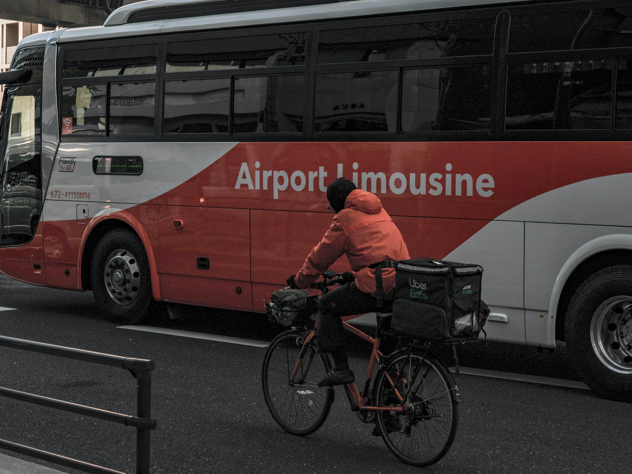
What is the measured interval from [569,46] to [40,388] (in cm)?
503

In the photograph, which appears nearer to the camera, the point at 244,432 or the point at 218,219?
the point at 244,432

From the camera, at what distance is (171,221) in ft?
28.9

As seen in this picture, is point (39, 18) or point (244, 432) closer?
point (244, 432)

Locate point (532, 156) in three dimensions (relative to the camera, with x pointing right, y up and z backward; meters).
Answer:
(1.78, 0.66, -6.61)

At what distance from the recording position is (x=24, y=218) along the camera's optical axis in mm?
10125

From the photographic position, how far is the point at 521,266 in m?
6.75

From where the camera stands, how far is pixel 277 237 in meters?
8.01

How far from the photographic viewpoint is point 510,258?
267 inches

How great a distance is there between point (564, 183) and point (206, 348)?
382 cm

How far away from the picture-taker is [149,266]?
9.13 meters

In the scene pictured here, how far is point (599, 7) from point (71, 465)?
509cm

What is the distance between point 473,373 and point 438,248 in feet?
3.74

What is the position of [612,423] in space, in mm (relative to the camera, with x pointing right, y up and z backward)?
(2069, -1299, -5607)

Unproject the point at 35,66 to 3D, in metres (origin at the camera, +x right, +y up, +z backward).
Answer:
(-3.53, 2.15, -10.08)

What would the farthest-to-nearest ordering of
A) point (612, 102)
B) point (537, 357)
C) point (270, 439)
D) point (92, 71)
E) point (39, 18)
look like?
point (39, 18) > point (92, 71) > point (537, 357) > point (612, 102) > point (270, 439)

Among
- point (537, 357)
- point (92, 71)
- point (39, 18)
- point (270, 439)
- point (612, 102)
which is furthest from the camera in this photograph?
point (39, 18)

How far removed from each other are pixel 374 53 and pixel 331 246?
3138 mm

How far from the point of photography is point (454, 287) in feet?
14.2

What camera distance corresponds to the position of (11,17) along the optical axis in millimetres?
25147

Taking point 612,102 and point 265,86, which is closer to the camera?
point 612,102

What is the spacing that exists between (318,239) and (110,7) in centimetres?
2036

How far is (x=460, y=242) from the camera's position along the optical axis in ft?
22.9
